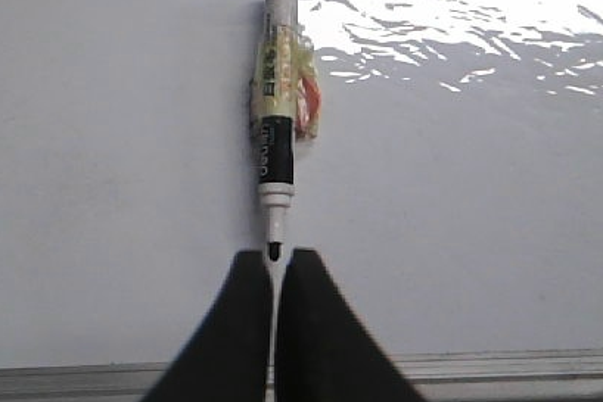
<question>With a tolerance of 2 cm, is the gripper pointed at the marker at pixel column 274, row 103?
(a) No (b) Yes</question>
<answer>(a) No</answer>
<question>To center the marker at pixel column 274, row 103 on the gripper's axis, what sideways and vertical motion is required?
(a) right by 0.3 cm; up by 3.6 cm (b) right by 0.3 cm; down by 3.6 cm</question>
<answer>(b) right by 0.3 cm; down by 3.6 cm</answer>
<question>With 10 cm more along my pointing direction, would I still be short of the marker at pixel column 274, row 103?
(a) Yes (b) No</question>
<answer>(a) Yes</answer>
